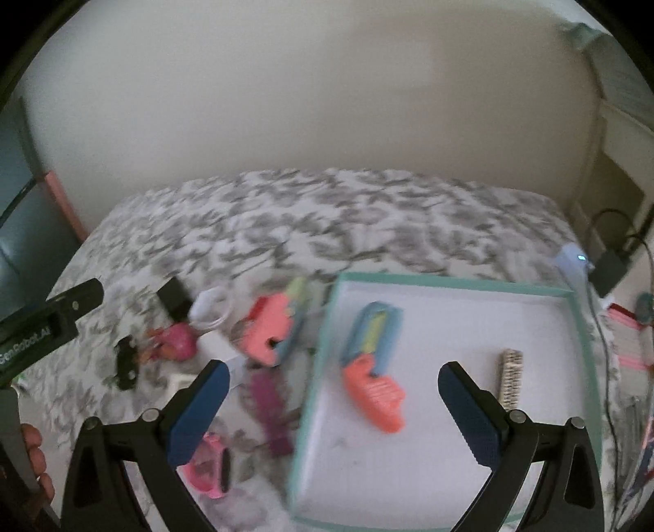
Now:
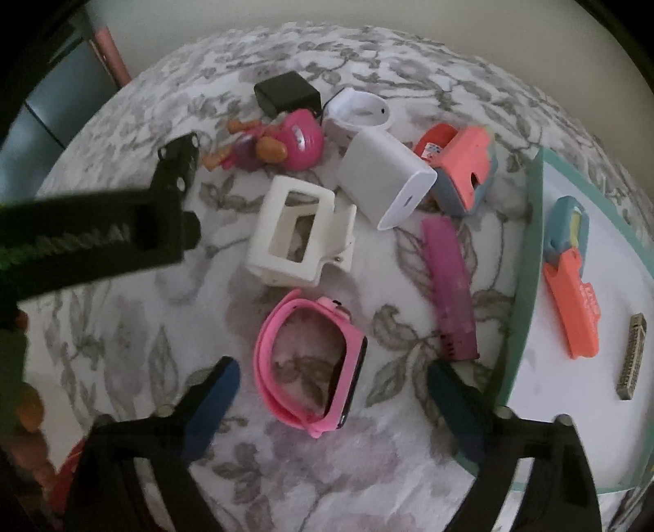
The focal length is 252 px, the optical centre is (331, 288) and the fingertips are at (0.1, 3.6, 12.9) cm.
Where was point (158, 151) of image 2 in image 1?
[115, 346]
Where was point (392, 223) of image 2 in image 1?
[235, 384]
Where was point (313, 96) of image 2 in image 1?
[186, 301]
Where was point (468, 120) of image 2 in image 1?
[294, 269]
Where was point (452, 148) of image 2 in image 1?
[253, 328]
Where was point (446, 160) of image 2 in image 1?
[250, 336]
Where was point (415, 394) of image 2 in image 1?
[264, 474]
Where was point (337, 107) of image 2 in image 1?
[195, 313]
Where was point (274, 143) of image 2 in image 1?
[168, 349]
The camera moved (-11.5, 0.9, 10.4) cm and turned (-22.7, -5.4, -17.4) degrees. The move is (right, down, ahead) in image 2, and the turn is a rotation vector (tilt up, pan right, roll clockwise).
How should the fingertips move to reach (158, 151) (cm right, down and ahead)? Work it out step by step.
In image 1: (115, 346)
Lens distortion: too large to triangulate
Depth by eye ≈ 14.0 cm
Right of the camera ≈ -13.5 cm
Down from the camera ≈ -10.7 cm
From the fingertips = (right, down, depth) - fingertips = (-13.5, -10.7, 14.0) - (0.1, 3.6, 12.9) = (-13.6, -14.3, 1.1) cm
Between the fingers? no
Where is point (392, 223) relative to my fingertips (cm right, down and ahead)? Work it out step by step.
In image 1: (235, 384)
Lens distortion: too large to triangulate
Depth by eye ≈ 13.1 cm
Right of the camera ≈ 3.3 cm
Down from the camera ≈ -3.5 cm
From the fingertips = (right, down, depth) - fingertips = (3.3, -3.5, 13.1) - (0.1, 3.6, 12.9) = (3.2, -7.1, 0.2) cm
Between the fingers? no
